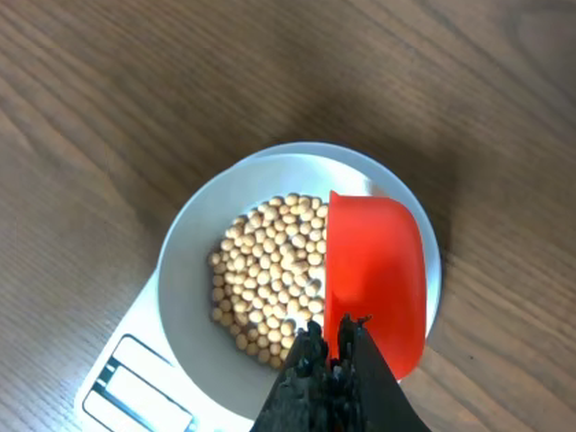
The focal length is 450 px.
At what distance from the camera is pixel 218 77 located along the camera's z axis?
0.298 meters

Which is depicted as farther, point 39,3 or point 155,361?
point 39,3

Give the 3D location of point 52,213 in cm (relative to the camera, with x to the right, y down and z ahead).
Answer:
(-15.4, -0.2, 30.2)

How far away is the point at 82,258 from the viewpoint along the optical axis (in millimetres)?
297

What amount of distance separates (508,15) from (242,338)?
263mm

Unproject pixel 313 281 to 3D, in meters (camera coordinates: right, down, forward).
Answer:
(0.014, 0.034, 0.234)

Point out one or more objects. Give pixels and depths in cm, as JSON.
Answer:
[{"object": "red scoop", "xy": [375, 280], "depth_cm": 11.9}, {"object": "bowl", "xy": [192, 276], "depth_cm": 22.6}]

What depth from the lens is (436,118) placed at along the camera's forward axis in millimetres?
279

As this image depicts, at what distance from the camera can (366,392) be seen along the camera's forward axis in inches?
2.59

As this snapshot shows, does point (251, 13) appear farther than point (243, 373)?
Yes

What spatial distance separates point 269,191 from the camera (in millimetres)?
232

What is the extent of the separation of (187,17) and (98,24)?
0.063 meters

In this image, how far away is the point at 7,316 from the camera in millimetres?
300

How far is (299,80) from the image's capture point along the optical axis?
292 mm

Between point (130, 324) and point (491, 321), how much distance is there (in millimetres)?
216

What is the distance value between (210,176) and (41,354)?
0.510 ft

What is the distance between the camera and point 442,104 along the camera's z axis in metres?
0.280

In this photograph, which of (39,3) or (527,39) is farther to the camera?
(39,3)
